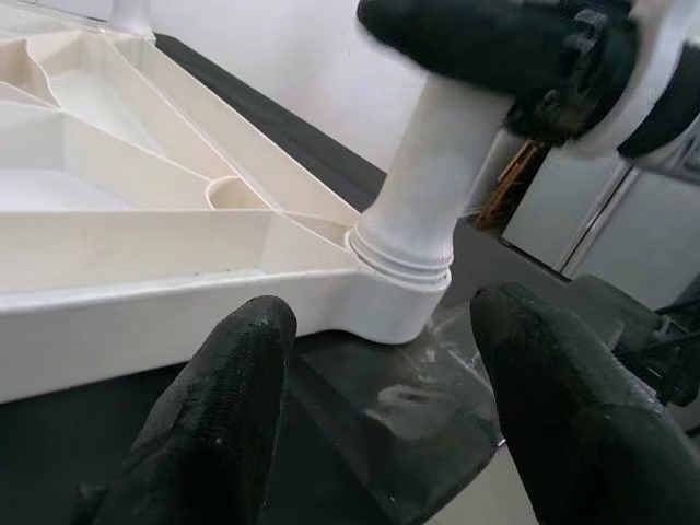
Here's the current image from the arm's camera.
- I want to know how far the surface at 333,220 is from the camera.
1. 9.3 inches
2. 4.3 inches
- 1. 9.3 inches
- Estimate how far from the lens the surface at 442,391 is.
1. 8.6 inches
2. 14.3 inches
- 1. 8.6 inches
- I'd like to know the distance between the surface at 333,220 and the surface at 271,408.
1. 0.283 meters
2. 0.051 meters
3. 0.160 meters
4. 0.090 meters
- 3. 0.160 meters
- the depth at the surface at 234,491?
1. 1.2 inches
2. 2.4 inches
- 2. 2.4 inches
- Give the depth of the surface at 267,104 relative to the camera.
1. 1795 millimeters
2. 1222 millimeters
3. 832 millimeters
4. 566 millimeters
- 4. 566 millimeters
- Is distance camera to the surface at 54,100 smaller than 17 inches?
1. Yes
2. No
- 1. Yes
